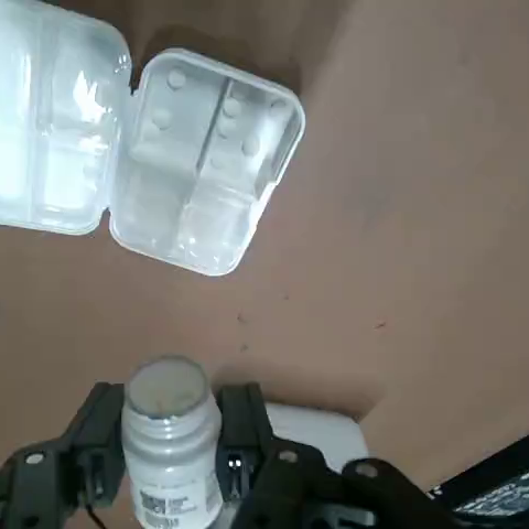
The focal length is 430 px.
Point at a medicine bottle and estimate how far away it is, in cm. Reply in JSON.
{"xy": [169, 468], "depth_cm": 11.1}
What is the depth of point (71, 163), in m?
0.210
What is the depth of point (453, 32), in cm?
18.1
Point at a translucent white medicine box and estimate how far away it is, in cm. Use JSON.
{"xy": [112, 153], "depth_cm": 20.6}
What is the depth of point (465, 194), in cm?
23.5
